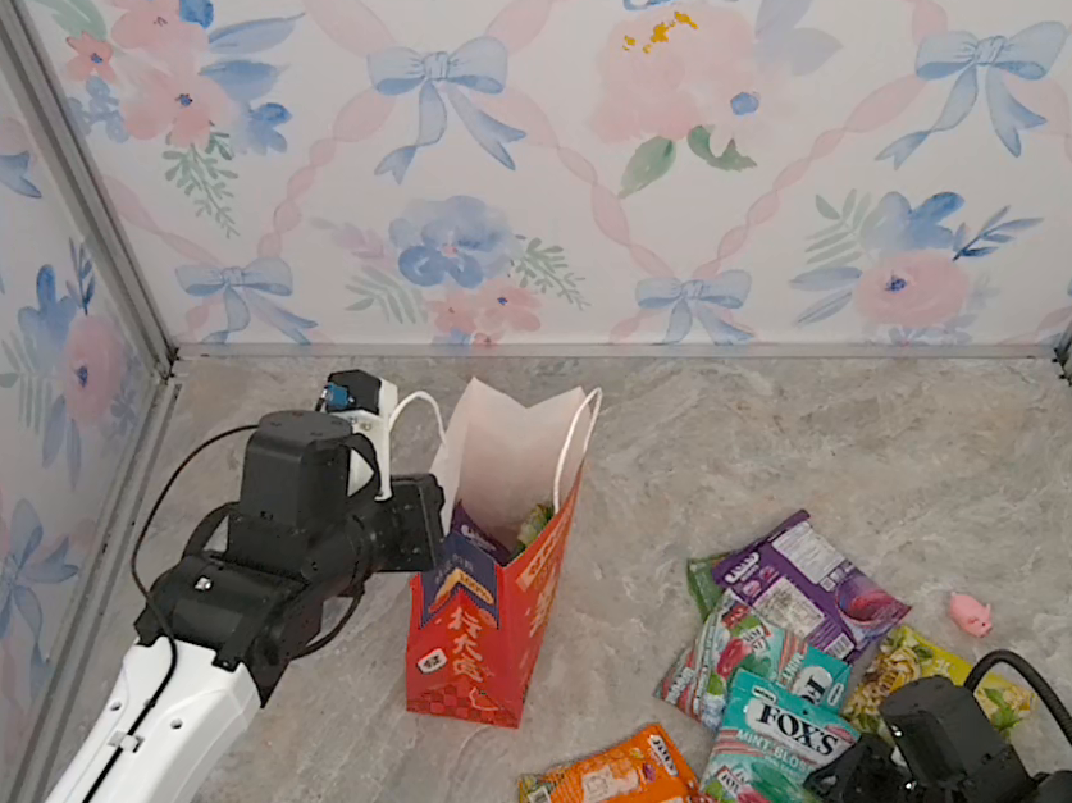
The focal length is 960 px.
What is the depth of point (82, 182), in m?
1.036
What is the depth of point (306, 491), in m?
0.570
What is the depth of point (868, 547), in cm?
105.0
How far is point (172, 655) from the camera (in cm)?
50.2
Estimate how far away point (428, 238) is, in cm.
114.0
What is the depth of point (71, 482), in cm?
106.6
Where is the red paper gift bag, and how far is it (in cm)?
(505, 473), 91.0 cm
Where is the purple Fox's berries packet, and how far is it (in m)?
(471, 561), 0.751 m
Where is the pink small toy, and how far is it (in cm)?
(970, 615), 96.9 cm
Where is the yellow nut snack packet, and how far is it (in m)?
(901, 657), 0.937 m
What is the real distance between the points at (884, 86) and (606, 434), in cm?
48.4
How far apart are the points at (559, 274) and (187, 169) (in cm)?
44.0
